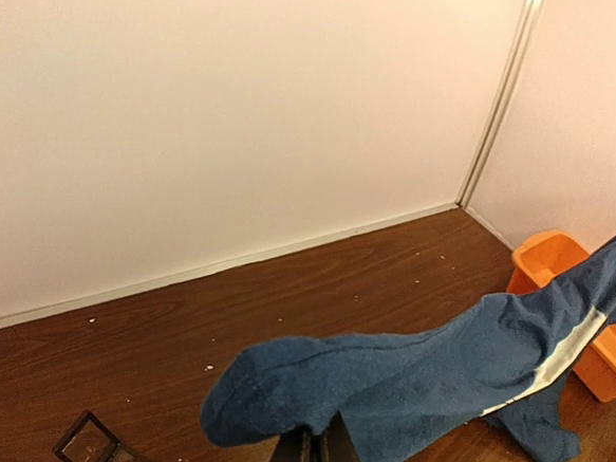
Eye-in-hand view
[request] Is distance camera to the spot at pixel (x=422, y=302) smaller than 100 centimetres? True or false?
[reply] true
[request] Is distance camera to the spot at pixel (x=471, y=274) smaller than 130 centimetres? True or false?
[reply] true
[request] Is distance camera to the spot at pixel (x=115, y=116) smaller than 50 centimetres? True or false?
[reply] true
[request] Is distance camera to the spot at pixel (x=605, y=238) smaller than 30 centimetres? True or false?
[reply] false
